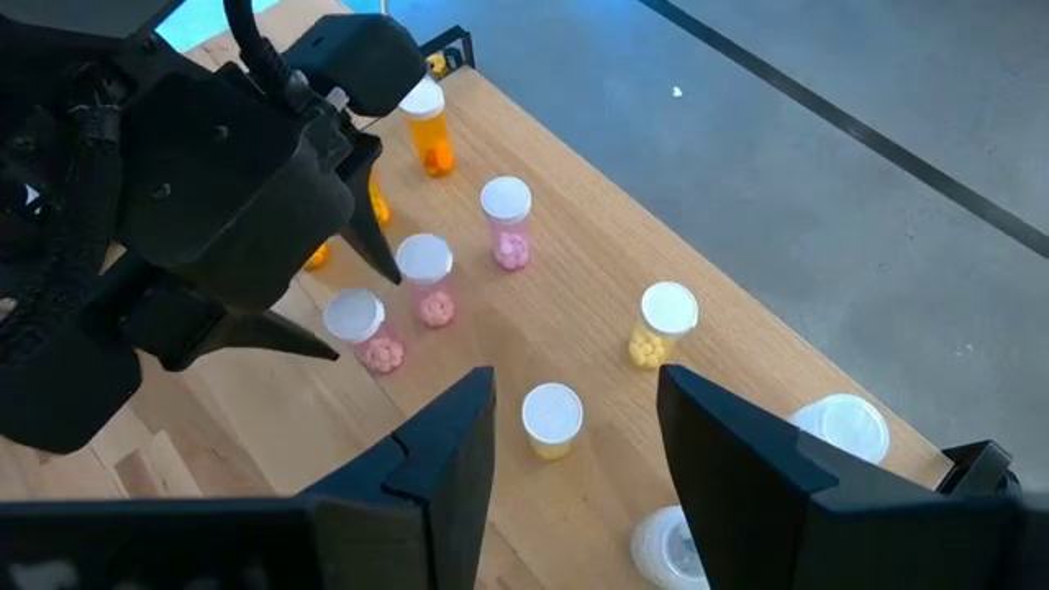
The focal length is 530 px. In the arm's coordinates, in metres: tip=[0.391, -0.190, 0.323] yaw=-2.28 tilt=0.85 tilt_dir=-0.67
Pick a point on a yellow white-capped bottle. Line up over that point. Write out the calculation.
Yellow white-capped bottle: pixel (551, 417)
Spot straight below the gripper: (574, 502)
Offset right in the picture ~ -0.009 m
Offset up in the picture ~ 0.026 m
Picture right, in the arm's axes = (cos(yaw), sin(yaw)) = (cos(-2.28), sin(-2.28)) = (-0.651, -0.759)
Picture up, in the arm's axes = (-sin(yaw), cos(yaw)) = (0.759, -0.651)
Move = offset right * picture right + offset up * picture up = -0.009 * (-0.651, -0.759) + 0.026 * (0.759, -0.651) = (0.026, -0.010) m
New position = tip + move = (0.391, -0.190) + (0.026, -0.010) = (0.417, -0.200) m
Length of the move = sqrt(0.026**2 + (-0.010)**2) = 0.028 m
Lined up before the move (within 0.02 m)? 0.028 >= 0.02, so no
